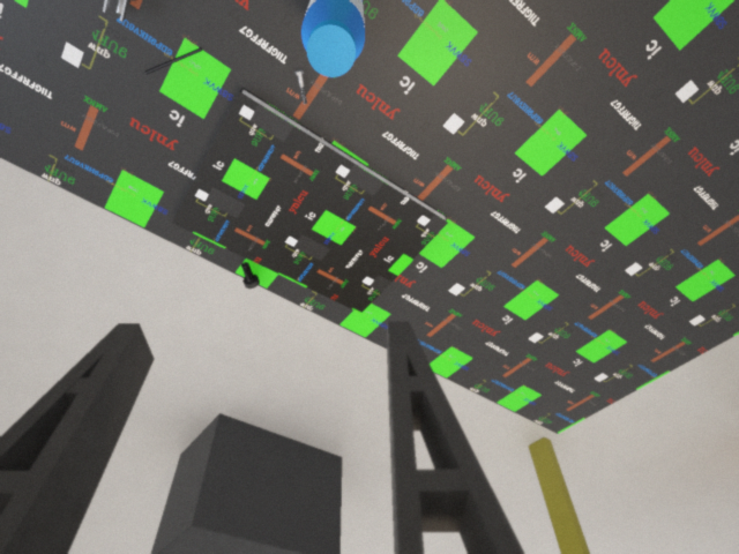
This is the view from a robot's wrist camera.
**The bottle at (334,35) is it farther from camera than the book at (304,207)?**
No

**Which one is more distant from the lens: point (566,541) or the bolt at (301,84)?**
Point (566,541)

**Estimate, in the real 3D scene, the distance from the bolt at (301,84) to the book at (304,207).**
Around 12.3cm

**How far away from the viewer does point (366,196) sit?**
Around 49.0cm

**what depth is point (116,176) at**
Around 48.2cm

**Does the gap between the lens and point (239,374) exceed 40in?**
Yes

